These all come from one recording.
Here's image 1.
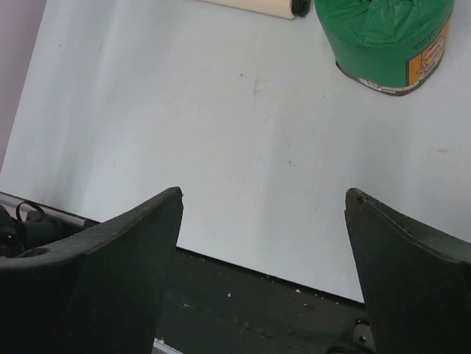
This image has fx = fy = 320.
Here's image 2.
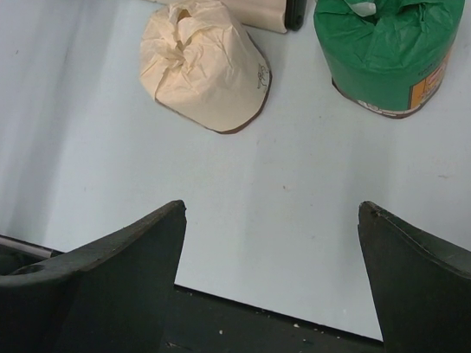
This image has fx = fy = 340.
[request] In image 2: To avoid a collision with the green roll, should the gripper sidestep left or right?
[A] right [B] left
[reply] [B] left
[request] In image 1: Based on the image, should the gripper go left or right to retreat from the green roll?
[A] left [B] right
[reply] [A] left
